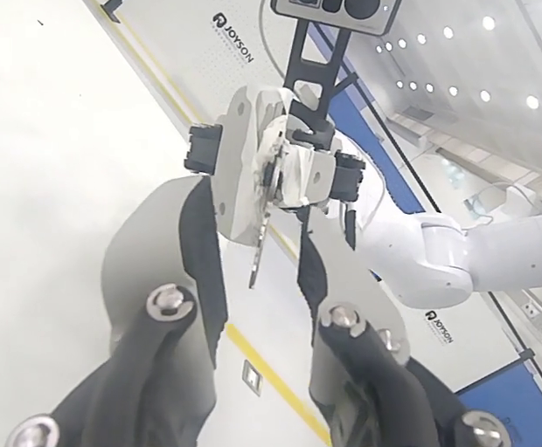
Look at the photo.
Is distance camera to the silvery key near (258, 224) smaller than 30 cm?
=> yes
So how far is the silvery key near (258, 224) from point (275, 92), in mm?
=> approx. 48 mm
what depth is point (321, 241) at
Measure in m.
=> approx. 0.110 m
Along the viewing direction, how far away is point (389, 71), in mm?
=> approx. 6749 mm
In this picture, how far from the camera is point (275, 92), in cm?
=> approx. 15.0 cm
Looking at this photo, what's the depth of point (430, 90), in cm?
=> approx. 680.9 cm
